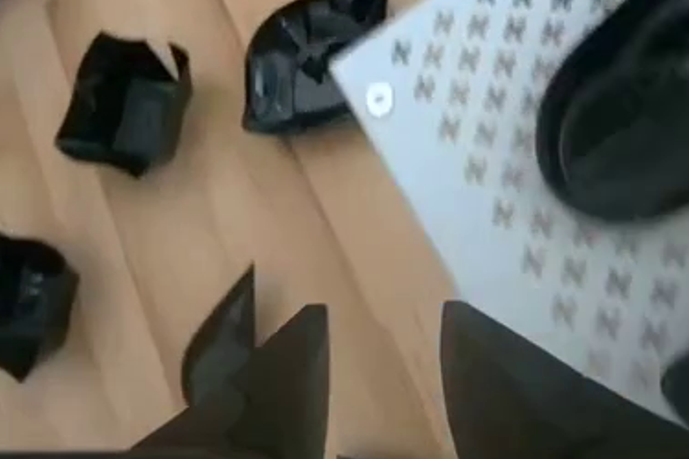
Operator: Compared to 100 millimetres, is the small square black dish near column 129, row 96 wider?
Robot: No.
